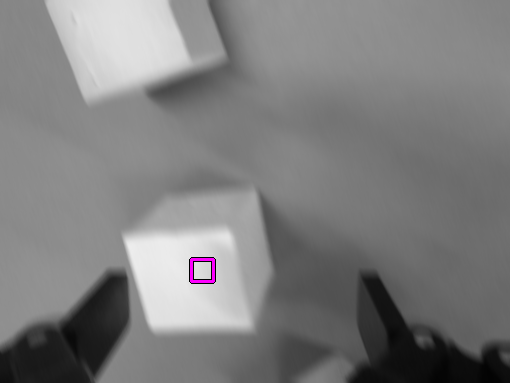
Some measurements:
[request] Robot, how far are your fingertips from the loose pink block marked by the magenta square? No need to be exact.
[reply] around 5 centimeters
